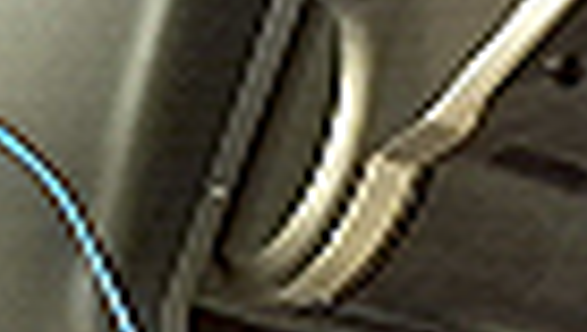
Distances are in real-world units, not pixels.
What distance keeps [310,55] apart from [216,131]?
0.04 metres

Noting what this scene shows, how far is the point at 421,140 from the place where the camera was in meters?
0.24

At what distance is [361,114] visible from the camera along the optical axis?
0.25 m

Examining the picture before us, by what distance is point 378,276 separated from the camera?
25.9 centimetres

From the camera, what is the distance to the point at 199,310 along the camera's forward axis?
351mm

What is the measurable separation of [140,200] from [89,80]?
5.0 cm

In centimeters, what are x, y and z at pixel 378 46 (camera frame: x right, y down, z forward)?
(2.6, -3.7, 25.4)

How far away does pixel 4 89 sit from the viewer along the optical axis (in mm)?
275

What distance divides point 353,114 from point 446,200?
41mm

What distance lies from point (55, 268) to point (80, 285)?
1.3cm

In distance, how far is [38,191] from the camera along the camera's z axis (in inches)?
11.14

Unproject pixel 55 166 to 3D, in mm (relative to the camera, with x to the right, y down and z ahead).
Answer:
(-92, 0, 285)

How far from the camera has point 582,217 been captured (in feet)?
0.91

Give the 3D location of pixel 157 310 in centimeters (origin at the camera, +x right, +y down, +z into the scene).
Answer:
(-5.3, 5.7, 29.1)

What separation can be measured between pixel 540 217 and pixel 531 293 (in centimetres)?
3.2

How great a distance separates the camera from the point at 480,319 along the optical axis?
0.947 feet

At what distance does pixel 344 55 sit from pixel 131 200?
10.1cm

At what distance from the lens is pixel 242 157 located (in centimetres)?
28.2
